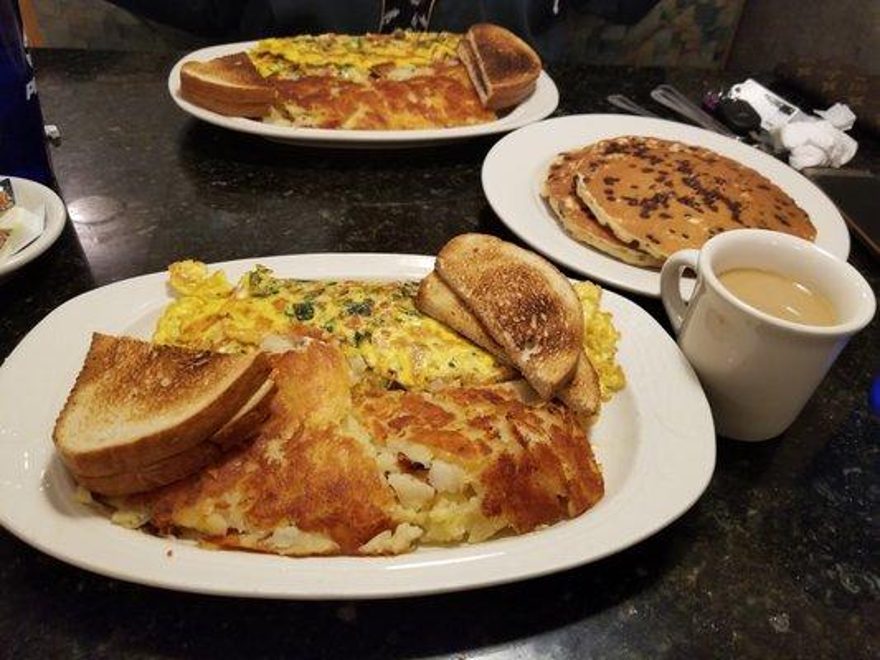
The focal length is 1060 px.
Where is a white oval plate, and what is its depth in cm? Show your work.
Location: (360, 137)
Endpoints: (172, 98), (548, 114)
Size in the image = √((548 - 172)² + (114 - 98)²) = 376 px
Real size ≈ 30.1 cm
Depth = focal length × real size / size in the image = 1060 × 30.1 / 376 = 84.9 cm
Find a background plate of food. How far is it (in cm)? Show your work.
Location: (367, 88)
Endpoints: (169, 88), (555, 88)
Size in the image = 555 - 169 = 386 px
Real size ≈ 33.2 cm
Depth = focal length × real size / size in the image = 1060 × 33.2 / 386 = 91.2 cm
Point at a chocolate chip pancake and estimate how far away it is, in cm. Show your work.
Location: (679, 195)
Endpoints: (577, 179), (808, 216)
Size in the image = √((808 - 577)² + (216 - 179)²) = 234 px
Real size ≈ 17.2 cm
Depth = focal length × real size / size in the image = 1060 × 17.2 / 234 = 77.9 cm
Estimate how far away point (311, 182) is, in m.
0.842
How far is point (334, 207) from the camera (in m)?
0.815
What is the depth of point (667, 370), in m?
0.607
